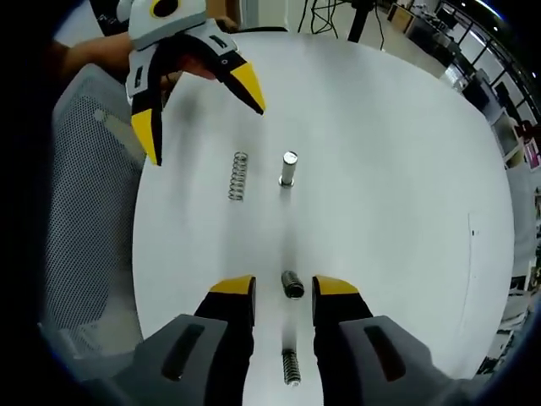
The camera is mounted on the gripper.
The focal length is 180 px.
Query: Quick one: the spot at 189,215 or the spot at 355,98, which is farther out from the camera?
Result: The spot at 355,98
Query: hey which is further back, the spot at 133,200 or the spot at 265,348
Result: The spot at 133,200
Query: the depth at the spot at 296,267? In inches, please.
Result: 7.0 inches
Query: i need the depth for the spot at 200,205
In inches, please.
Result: 7.6 inches
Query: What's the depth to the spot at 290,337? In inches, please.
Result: 6.2 inches
